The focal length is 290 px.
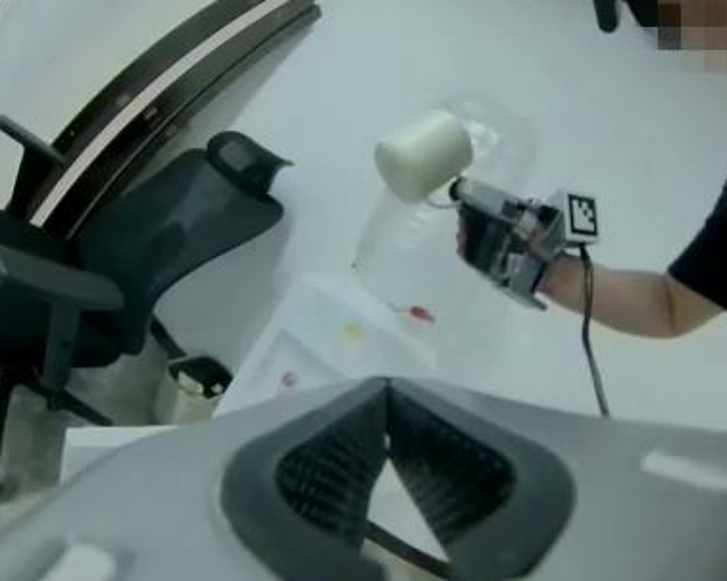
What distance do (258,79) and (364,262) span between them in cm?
110.2

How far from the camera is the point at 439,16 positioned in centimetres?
86.2

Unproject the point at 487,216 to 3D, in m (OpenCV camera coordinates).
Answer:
(0.147, -0.084, 0.316)

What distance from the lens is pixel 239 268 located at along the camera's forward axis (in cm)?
105.6

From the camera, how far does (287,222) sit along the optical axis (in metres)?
1.013

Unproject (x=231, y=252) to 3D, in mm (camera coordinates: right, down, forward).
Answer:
(-510, -134, 1065)

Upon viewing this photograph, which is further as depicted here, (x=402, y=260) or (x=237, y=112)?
(x=237, y=112)

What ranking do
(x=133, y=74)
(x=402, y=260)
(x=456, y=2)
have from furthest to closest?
(x=456, y=2) > (x=133, y=74) > (x=402, y=260)

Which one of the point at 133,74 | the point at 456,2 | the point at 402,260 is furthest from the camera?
the point at 456,2

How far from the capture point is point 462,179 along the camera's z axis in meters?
0.307

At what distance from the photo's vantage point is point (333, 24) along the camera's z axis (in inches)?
38.07

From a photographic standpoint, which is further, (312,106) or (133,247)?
(312,106)

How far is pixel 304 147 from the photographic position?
0.998 meters

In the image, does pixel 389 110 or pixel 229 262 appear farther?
pixel 229 262

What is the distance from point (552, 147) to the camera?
78.1cm

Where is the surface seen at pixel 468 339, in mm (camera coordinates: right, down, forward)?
(311, 153, 847)

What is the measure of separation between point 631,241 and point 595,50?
0.791m

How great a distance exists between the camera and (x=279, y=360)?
0.528m

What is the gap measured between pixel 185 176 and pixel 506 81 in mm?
1181

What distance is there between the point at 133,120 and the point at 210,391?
3.178 ft

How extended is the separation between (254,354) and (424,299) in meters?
0.329

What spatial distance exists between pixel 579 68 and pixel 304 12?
1.194 m

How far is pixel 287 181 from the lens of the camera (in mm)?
1014
